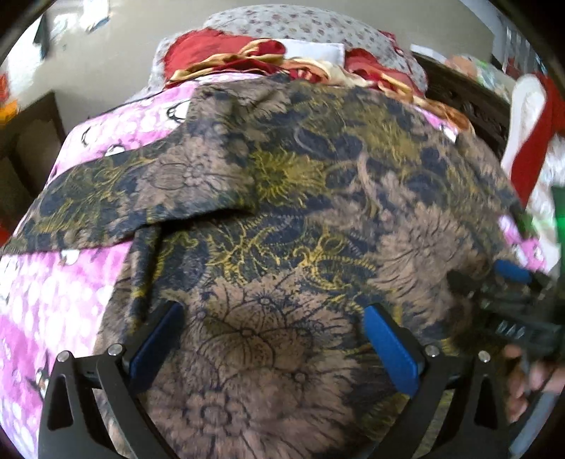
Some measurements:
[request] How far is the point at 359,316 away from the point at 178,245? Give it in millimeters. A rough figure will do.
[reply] 131
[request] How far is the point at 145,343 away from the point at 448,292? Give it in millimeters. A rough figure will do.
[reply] 197
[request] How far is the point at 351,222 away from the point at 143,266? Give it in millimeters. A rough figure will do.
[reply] 154
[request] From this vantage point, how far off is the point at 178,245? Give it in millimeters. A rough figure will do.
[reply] 145
